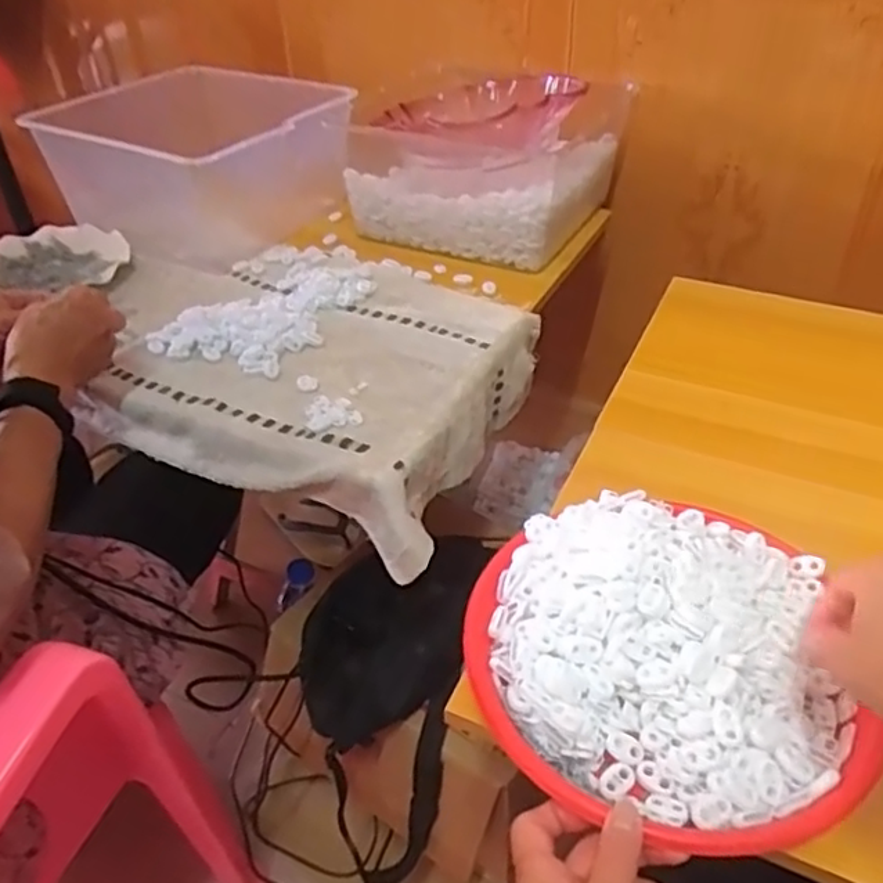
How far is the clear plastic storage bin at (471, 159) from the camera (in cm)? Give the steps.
Opposite edges: (344, 170), (612, 170)
Real size: about 31.5 cm
Size in the image = 612 - 344 = 268 px
Focal length: about 790 px
Distance = focal length * real size / size in the image = 790 * 31.5 / 268 = 92.9 cm
